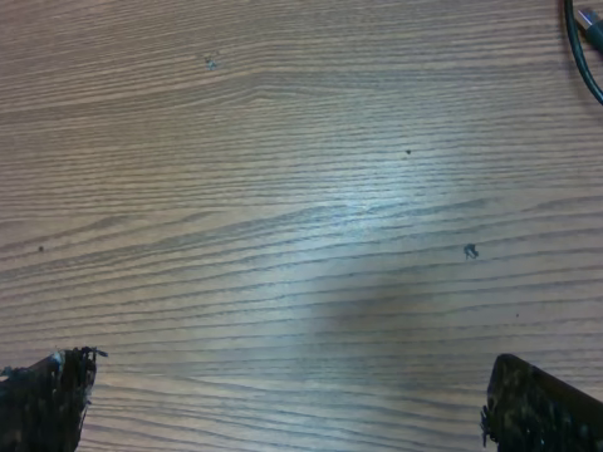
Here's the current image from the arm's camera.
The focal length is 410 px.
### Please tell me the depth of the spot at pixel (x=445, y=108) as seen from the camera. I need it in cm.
27.5

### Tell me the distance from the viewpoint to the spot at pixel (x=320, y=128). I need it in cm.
28.8

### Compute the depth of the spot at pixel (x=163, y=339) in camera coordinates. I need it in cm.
29.8

